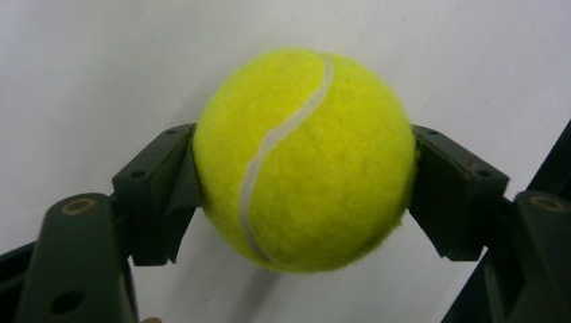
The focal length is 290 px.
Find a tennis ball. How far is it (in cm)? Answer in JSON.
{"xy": [303, 140], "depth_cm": 6.1}
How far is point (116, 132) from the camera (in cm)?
11.5
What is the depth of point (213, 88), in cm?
11.8
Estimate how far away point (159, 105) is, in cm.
11.6
